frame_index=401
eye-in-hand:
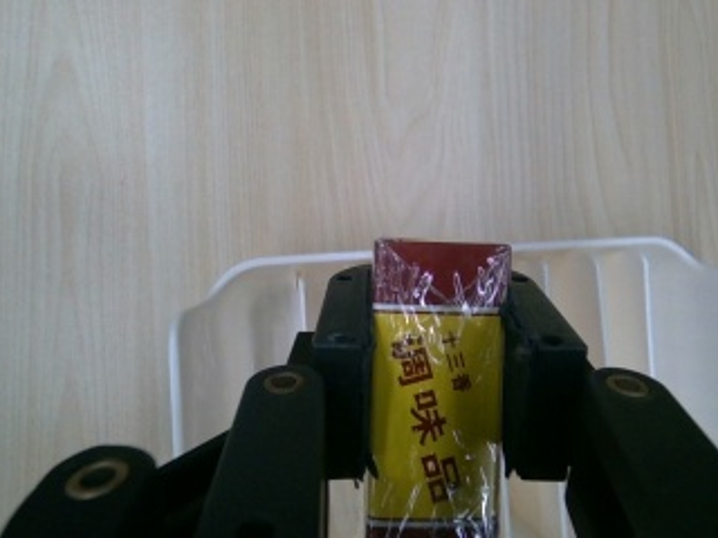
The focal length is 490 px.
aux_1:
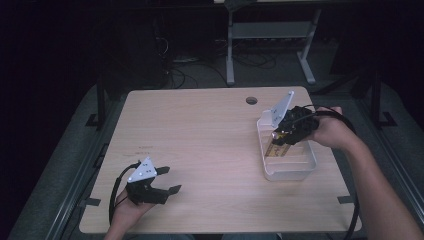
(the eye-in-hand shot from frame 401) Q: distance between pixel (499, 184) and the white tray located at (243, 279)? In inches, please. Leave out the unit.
5.8
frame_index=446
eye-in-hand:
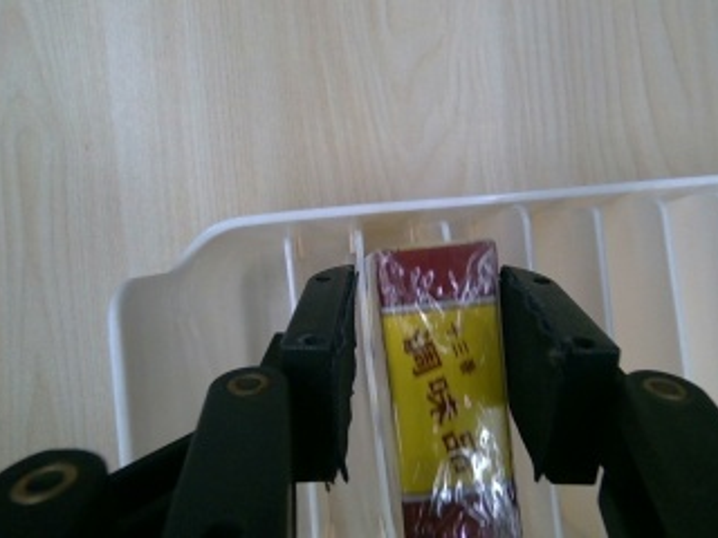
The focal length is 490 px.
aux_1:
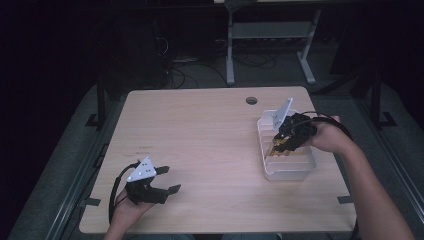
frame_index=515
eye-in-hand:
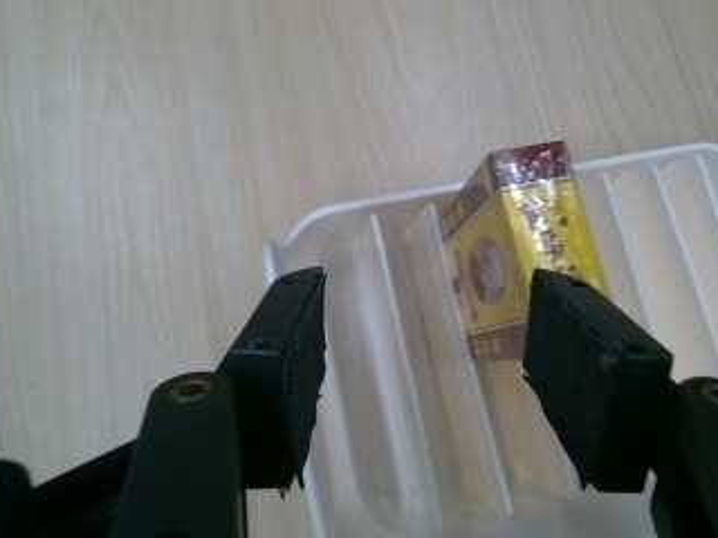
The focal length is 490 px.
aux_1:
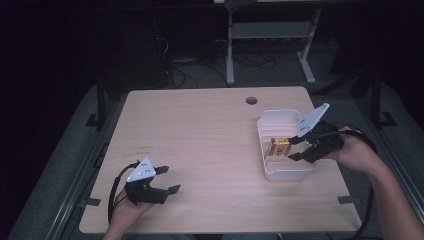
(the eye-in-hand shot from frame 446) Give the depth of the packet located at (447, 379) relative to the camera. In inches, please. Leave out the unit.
3.4
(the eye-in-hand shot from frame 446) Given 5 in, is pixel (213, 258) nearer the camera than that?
no
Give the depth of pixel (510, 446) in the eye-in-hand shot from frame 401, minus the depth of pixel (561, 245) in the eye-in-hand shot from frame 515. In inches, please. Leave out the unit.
-2.1
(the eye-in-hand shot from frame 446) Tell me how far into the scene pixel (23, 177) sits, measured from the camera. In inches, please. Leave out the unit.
8.2
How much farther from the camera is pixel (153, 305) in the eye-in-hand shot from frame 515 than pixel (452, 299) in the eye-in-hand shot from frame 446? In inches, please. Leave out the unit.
6.0
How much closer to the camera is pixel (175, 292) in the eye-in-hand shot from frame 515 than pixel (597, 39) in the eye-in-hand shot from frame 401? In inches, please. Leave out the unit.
1.4
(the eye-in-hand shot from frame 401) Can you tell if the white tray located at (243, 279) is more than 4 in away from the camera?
yes
